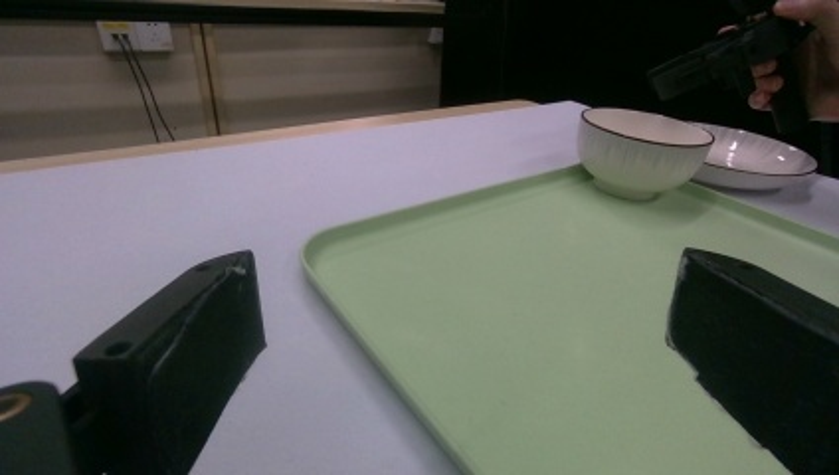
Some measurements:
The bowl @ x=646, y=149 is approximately 9.8 centimeters in width.
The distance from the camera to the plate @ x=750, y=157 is 48.4 centimeters.
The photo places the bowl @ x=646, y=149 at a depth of 34.8 centimeters.
